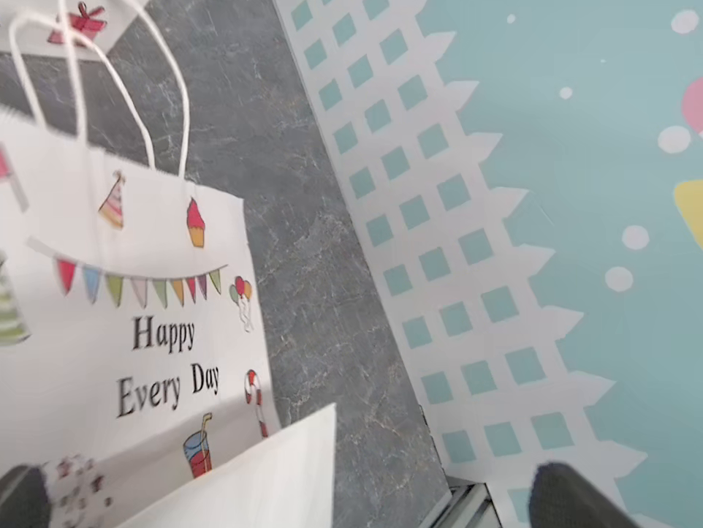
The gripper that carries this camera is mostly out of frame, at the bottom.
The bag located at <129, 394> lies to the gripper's left.
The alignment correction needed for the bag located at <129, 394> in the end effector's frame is 8 cm to the left and 10 cm down.
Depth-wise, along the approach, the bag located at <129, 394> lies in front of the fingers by 13 cm.
